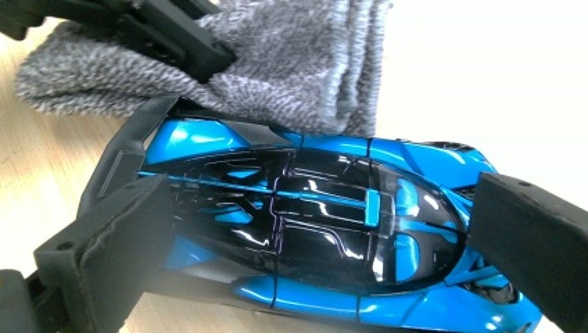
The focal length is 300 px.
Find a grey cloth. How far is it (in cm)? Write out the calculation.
Pixel: (298, 83)
Endpoints: (21, 67), (380, 67)
Apparent span = 380 - 21 = 359 px
True span ≈ 13.2 cm
Depth = focal length · true span / apparent span = 300 · 13.2 / 359 = 11.0 cm
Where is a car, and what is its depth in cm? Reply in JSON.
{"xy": [321, 219], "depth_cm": 8.8}
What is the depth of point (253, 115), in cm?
12.0
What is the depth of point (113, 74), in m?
0.11
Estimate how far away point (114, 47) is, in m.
0.11
